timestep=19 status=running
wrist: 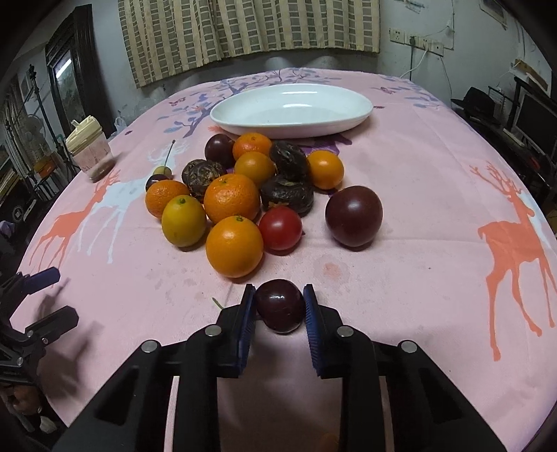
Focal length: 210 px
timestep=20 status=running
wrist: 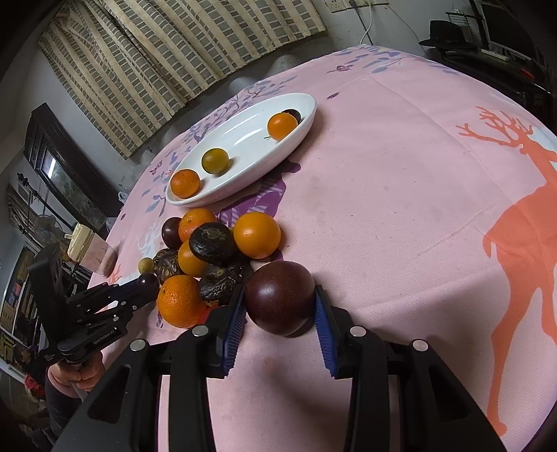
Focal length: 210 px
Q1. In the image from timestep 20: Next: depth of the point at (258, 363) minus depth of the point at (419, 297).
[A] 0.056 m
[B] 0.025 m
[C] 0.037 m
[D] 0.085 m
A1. [B]

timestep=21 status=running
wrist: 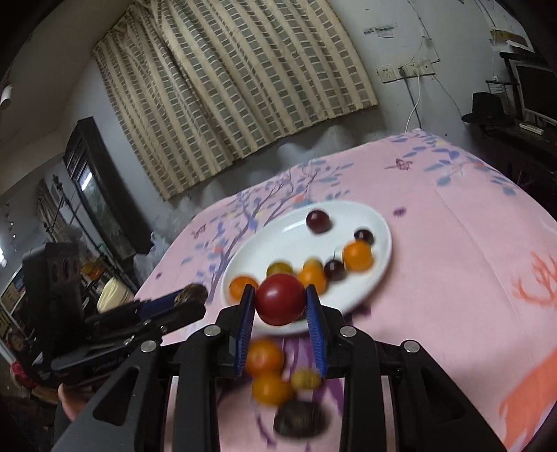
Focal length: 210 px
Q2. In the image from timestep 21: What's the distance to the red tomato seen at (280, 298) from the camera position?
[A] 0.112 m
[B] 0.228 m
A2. [A]

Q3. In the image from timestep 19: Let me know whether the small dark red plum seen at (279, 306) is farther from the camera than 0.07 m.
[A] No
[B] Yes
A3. [B]

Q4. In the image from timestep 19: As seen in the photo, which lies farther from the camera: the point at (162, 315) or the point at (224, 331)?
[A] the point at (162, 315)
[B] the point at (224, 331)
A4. [A]

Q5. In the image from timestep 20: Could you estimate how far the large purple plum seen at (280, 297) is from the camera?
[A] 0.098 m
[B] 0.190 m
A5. [A]

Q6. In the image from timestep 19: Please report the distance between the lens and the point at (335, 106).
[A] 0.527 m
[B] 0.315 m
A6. [B]

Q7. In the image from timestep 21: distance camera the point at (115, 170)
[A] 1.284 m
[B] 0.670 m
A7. [A]

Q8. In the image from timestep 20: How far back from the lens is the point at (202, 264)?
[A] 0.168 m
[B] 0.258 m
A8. [A]

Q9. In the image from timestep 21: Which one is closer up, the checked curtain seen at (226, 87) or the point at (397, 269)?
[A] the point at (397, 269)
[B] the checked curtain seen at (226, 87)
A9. [A]

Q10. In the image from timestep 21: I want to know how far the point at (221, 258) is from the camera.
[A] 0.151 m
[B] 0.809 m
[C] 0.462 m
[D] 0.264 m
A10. [C]

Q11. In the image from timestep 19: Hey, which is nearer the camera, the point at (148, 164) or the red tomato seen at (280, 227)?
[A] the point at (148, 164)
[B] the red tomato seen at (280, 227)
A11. [B]

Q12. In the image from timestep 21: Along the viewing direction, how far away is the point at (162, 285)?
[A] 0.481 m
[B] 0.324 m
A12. [A]

